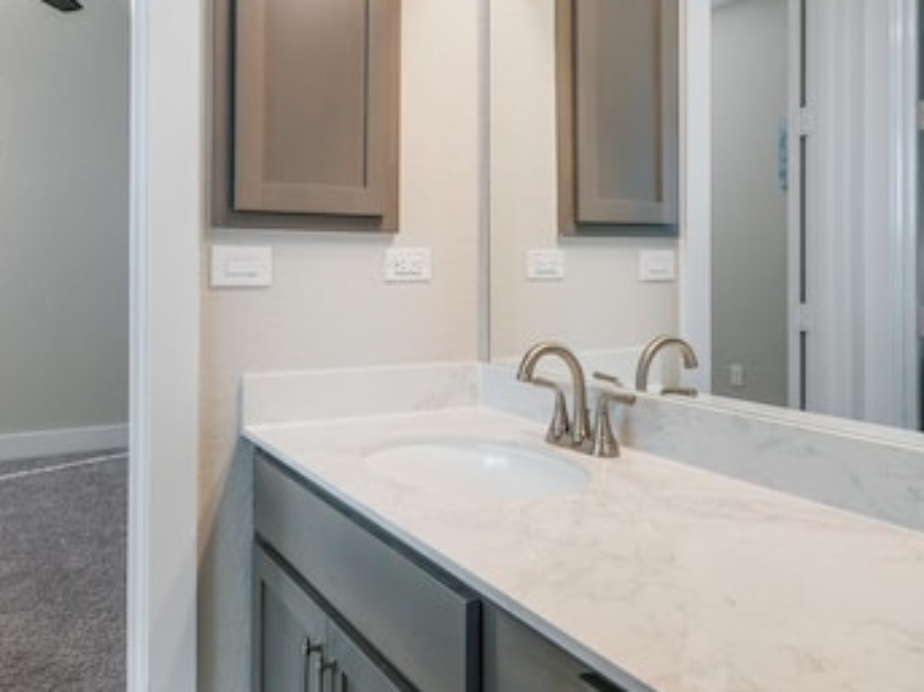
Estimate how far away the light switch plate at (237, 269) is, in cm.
160.5
